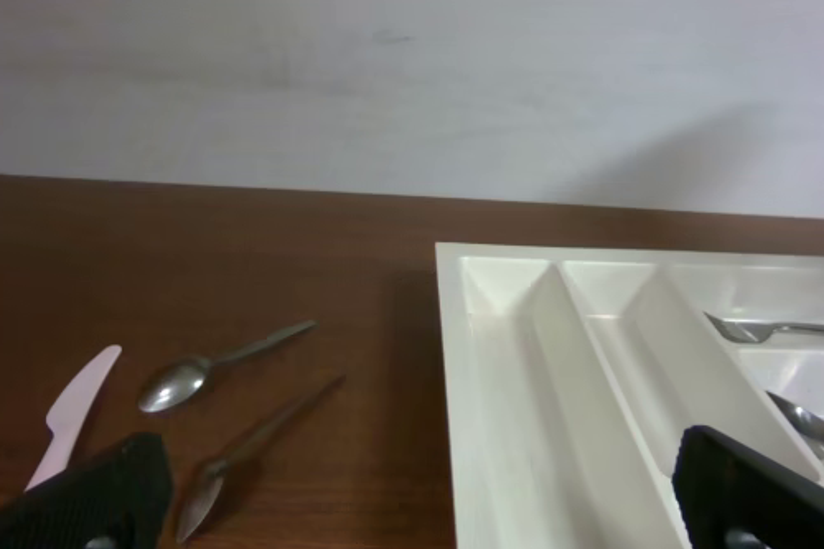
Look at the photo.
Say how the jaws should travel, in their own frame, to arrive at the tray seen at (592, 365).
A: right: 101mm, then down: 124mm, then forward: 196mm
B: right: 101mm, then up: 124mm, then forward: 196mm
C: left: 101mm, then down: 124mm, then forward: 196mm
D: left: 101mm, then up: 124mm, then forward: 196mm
A
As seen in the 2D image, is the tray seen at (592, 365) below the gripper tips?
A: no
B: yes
A
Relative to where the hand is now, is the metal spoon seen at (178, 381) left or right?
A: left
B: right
A
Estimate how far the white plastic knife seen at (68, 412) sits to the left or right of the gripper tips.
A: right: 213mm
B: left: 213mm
B
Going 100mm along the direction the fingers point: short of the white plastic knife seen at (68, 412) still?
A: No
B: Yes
B
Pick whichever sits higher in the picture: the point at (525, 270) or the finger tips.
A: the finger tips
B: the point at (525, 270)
B
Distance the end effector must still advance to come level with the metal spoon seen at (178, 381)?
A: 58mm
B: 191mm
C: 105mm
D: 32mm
B
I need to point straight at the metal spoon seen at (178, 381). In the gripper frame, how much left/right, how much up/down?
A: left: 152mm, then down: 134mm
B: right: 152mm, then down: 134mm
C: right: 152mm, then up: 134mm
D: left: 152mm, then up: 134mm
A
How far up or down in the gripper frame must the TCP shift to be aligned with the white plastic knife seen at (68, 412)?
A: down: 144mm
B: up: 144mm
A
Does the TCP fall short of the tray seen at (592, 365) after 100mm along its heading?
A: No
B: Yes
B
